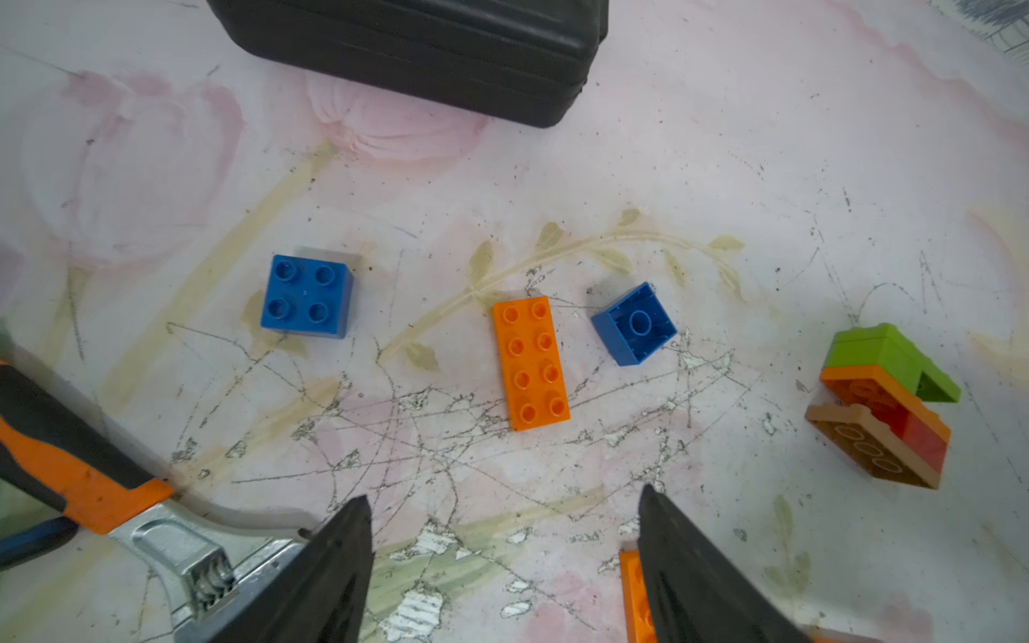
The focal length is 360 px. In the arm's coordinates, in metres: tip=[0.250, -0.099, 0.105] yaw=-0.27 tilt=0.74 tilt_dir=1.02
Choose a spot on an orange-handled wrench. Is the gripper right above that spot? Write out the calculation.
Orange-handled wrench: pixel (111, 500)
Where the gripper would land: (462, 463)
Error right in the image ≈ -0.137 m
Error up in the image ≈ -0.007 m
Image right, in the arm's axes = (cos(yaw), sin(yaw)) = (cos(-0.27), sin(-0.27)) = (0.964, -0.267)
Image up, in the arm's axes = (-sin(yaw), cos(yaw)) = (0.267, 0.964)
Move = error right × image right + error up × image up = -0.137 × (0.964, -0.267) + (-0.007) × (0.267, 0.964) = (-0.134, 0.030) m
Goal = tip + move = (0.250, -0.099) + (-0.134, 0.030) = (0.116, -0.069) m
Distance to move = √((-0.134)² + 0.030²) = 0.137 m
Lined up (within 0.02 m)? 0.137 ≥ 0.02, so no
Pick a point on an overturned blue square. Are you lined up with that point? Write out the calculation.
Overturned blue square: pixel (634, 323)
Where the gripper would land: (462, 463)
Error right in the image ≈ 0.093 m
Error up in the image ≈ 0.068 m
Image right, in the arm's axes = (cos(yaw), sin(yaw)) = (cos(-0.27), sin(-0.27)) = (0.964, -0.267)
Image up, in the arm's axes = (-sin(yaw), cos(yaw)) = (0.267, 0.964)
Move = error right × image right + error up × image up = 0.093 × (0.964, -0.267) + 0.068 × (0.267, 0.964) = (0.108, 0.041) m
Goal = tip + move = (0.250, -0.099) + (0.108, 0.041) = (0.358, -0.058) m
Distance to move = √(0.108² + 0.041²) = 0.116 m
Lined up (within 0.02 m)? 0.116 ≥ 0.02, so no
